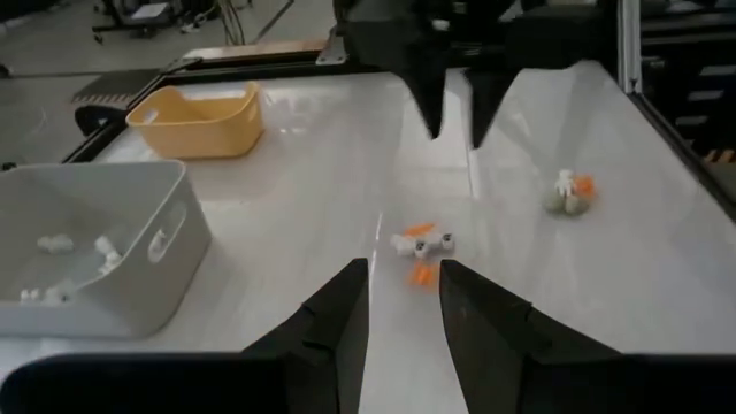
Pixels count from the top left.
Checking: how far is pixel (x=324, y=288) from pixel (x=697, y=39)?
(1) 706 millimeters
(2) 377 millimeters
(1)
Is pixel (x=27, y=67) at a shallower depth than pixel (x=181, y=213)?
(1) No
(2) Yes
(1)
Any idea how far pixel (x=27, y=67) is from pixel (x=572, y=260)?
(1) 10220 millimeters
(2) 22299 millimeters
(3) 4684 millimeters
(3)
